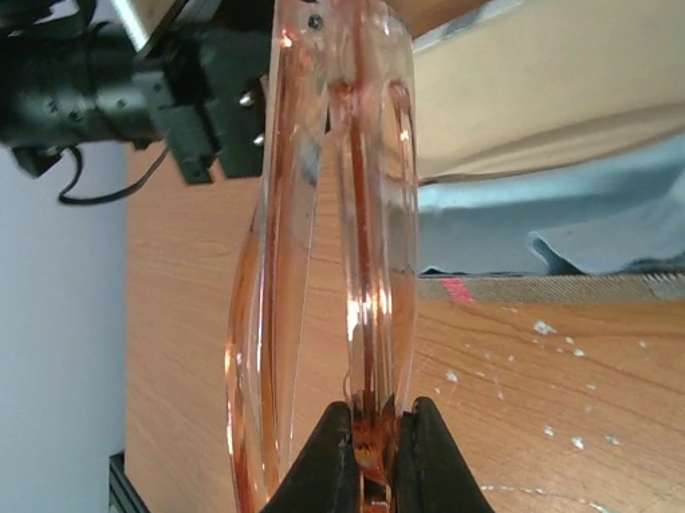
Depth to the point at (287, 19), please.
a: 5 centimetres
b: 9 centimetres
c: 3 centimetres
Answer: b
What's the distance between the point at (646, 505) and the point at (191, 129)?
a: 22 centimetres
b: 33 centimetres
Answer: a
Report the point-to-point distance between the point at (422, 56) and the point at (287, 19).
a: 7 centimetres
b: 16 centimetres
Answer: b
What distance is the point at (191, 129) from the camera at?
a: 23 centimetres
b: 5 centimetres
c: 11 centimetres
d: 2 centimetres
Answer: a
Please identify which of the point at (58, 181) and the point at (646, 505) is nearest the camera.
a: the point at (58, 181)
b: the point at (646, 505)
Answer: b
